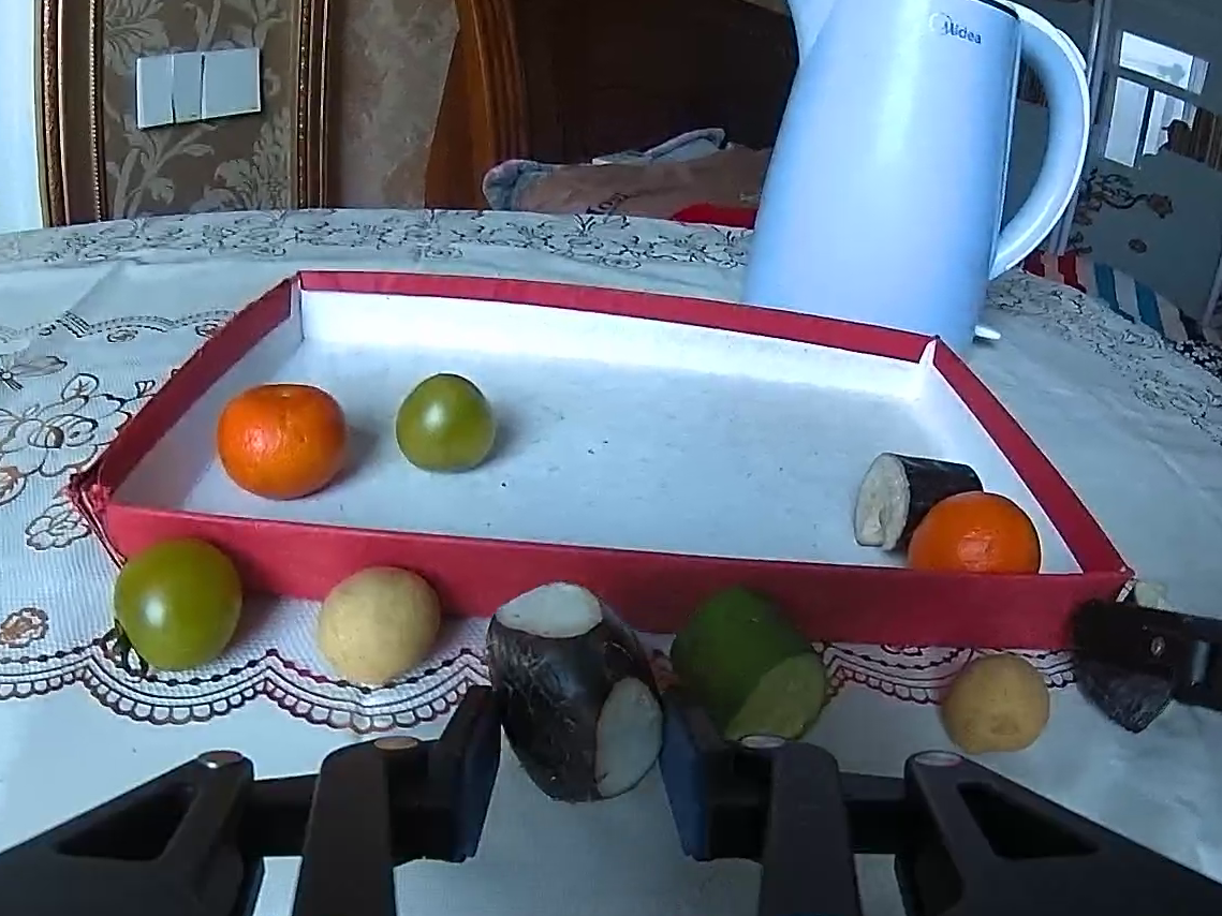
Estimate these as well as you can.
> If the dark chunk is towed to the right on screen, is it being pulled toward the green tomato at (x=444, y=424)?
no
> Is this statement true or false: the white electric kettle is not to the right of the green tomato at (x=444, y=424)?
false
> If a photographer sorted just the dark chunk and the white electric kettle into near and far layers, would the dark chunk go in the background or the foreground?
the foreground
